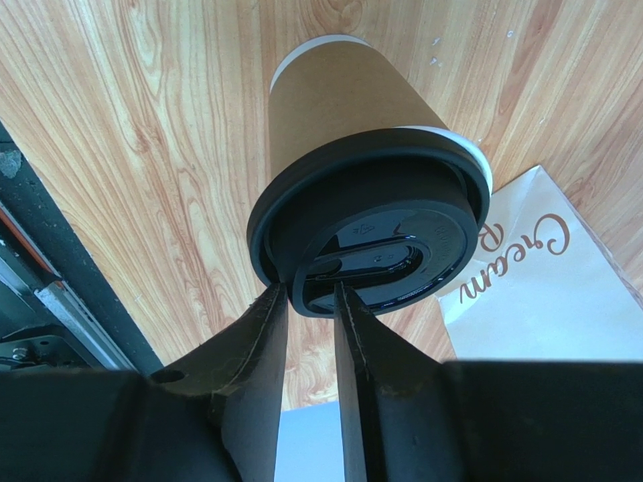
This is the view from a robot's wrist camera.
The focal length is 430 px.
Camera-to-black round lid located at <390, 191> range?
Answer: about 0.129 m
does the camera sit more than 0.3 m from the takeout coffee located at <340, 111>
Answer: no
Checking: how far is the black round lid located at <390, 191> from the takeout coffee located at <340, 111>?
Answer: about 0.037 m
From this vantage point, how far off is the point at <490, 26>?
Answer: about 0.214 m
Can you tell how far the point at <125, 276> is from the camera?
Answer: about 0.304 m
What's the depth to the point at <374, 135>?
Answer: about 0.130 m
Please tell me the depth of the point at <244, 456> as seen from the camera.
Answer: about 0.067 m
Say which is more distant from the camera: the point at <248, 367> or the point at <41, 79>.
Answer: the point at <41, 79>
